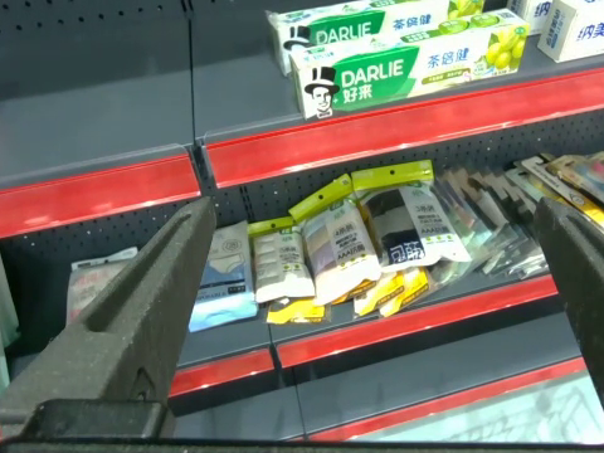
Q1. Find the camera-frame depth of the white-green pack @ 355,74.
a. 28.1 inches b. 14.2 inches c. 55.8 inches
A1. b. 14.2 inches

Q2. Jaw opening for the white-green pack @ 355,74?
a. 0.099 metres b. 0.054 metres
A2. b. 0.054 metres

